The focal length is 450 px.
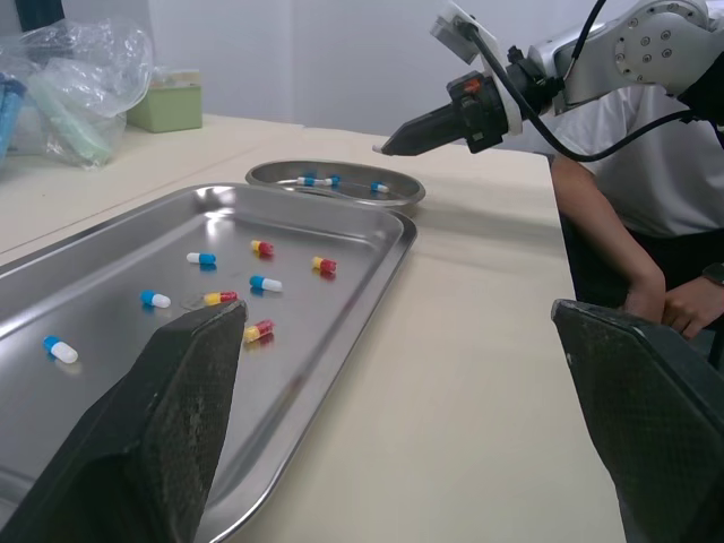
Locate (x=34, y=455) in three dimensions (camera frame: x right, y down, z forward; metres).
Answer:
(-0.130, 0.072, 0.174)

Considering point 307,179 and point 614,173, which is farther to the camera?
point 614,173

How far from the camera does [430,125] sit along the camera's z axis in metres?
0.37

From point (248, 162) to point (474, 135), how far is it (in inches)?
11.74

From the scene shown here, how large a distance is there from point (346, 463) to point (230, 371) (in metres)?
0.11

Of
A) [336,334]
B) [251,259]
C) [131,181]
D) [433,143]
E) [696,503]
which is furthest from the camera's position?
[131,181]

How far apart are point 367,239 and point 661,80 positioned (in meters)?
0.24

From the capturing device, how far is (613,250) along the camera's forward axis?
2.692 feet

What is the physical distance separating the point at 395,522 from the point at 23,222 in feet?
1.23

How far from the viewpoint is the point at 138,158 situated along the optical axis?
0.53 m

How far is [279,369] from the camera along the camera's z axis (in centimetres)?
22.6

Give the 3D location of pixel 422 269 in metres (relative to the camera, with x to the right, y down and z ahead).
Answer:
(0.043, -0.001, 0.330)

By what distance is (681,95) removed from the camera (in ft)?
1.06

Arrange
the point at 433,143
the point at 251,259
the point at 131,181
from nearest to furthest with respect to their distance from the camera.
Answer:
the point at 251,259
the point at 433,143
the point at 131,181

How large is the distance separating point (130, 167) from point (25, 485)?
1.379 ft

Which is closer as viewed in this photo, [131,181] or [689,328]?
[131,181]

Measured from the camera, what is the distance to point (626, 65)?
1.054 ft

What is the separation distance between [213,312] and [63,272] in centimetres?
24.2

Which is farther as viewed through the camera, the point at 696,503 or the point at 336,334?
the point at 336,334

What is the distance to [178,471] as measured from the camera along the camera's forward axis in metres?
0.07

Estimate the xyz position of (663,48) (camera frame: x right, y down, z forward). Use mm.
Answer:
(209, -156, 308)

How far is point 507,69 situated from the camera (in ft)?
1.14

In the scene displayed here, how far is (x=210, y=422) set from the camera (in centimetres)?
7.9
